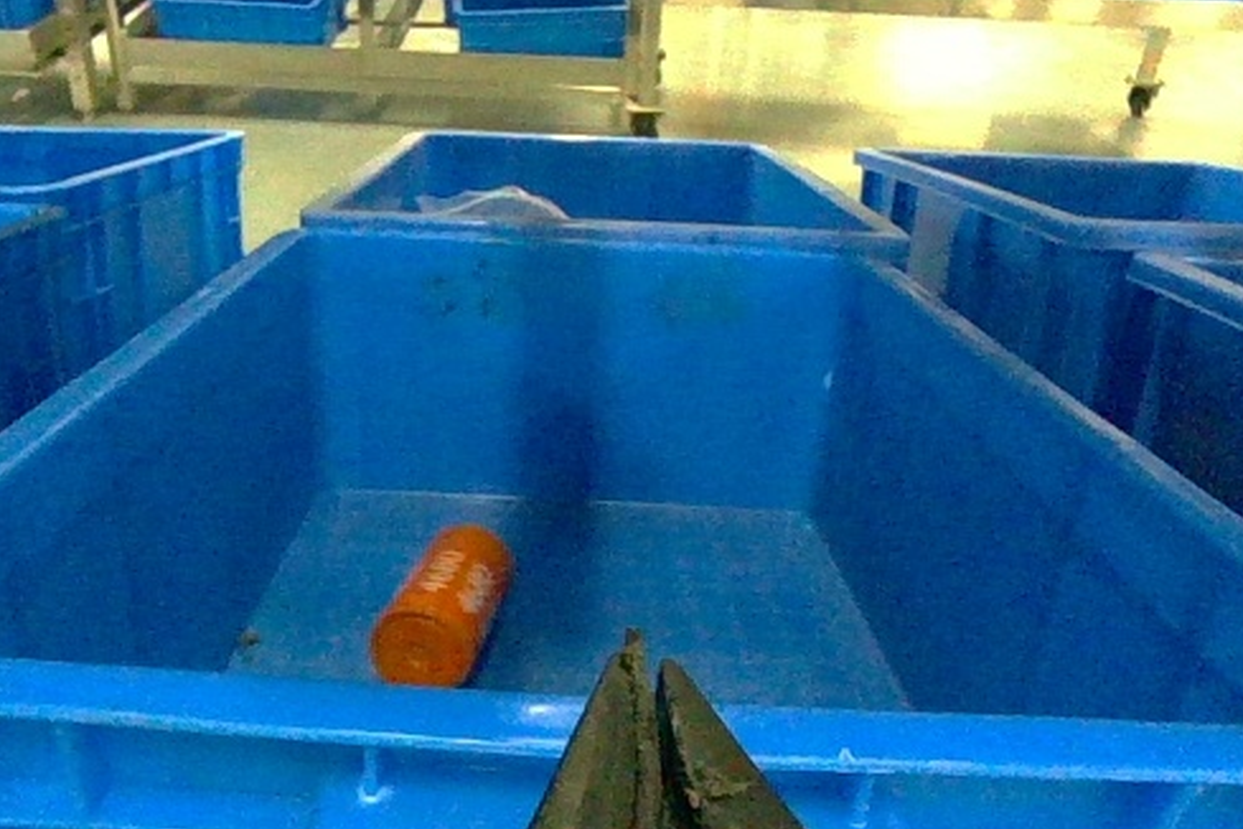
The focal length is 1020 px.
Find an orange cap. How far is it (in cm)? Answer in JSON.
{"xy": [446, 606], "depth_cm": 43.1}
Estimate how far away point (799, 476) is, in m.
0.594
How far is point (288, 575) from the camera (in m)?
0.517
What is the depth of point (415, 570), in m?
0.457
